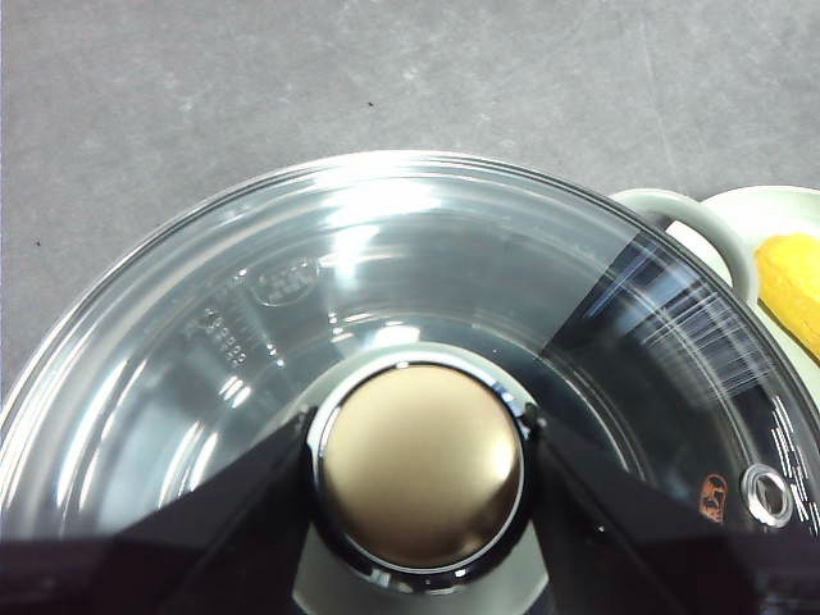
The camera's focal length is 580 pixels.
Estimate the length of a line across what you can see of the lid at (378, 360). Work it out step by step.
True size ≈ 20.8 cm
Edges: (32, 360), (780, 360)
Size in pixels = 780 - 32 = 748 px
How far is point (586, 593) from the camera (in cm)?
9.1
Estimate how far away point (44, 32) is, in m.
0.414
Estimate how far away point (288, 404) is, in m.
0.185
